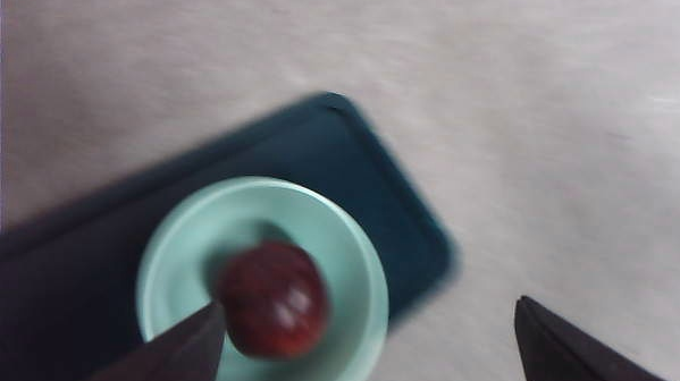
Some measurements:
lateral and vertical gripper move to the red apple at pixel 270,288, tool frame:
2.1 inches to the left, then 2.7 inches down.
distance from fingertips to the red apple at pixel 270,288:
5.9 inches.
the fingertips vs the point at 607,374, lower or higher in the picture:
Higher.
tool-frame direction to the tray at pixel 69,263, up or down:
Down.
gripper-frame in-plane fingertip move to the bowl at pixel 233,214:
3.2 inches to the left, then 1.8 inches down.
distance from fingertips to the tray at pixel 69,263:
9.1 inches.
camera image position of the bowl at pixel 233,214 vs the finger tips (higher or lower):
Higher.
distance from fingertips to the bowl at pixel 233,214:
7.5 inches.
